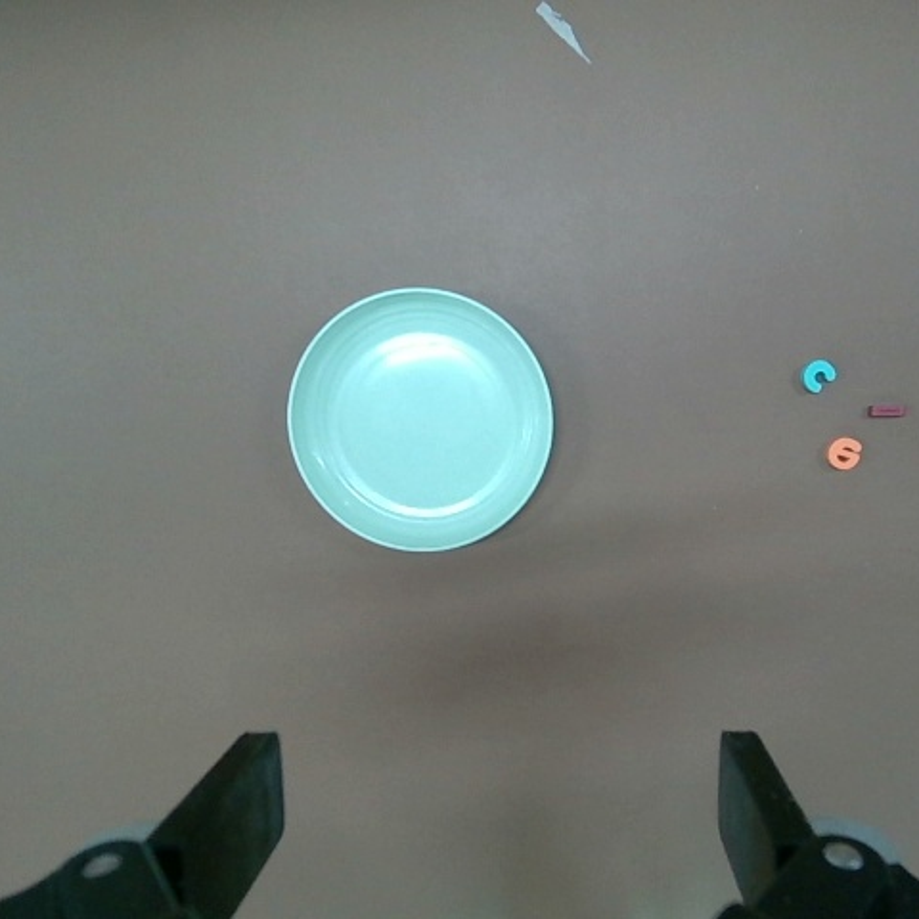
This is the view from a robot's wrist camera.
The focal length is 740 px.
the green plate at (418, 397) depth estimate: 56.8cm
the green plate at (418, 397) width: 19.7cm
